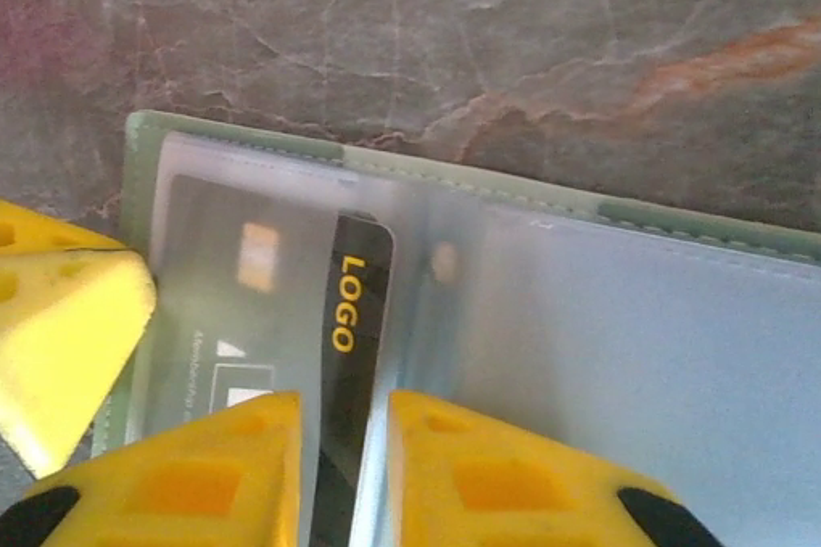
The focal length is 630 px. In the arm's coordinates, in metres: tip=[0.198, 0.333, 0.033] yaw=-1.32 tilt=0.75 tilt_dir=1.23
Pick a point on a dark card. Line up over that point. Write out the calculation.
Dark card: pixel (358, 366)
Going straight down, the gripper lands at: (383, 400)
Gap right in the picture: about -0.005 m
Gap up in the picture: about 0.004 m
Picture right, in the arm's axes = (cos(yaw), sin(yaw)) = (cos(-1.32), sin(-1.32)) = (0.248, -0.969)
Picture up, in the arm's axes = (-sin(yaw), cos(yaw)) = (0.969, 0.248)
Move = gap right * picture right + gap up * picture up = -0.005 * (0.248, -0.969) + 0.004 * (0.969, 0.248) = (0.003, 0.006) m
Goal = tip + move = (0.198, 0.333) + (0.003, 0.006) = (0.201, 0.339) m
Length of the move = sqrt(0.003^2 + 0.006^2) = 0.007 m
Lined up before the move (within 0.02 m)? 0.007 < 0.02, so yes
